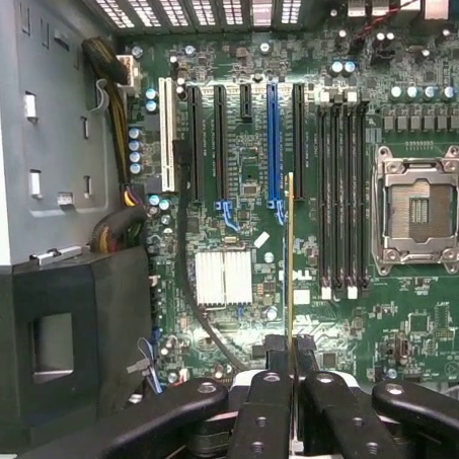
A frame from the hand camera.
Question: which direction does the socket need to be dragged to reach the low heatsink, right or left?
Answer: left

Question: Check this for me: is the low heatsink narrower than 0.83 inches? Answer yes or no.
Answer: no

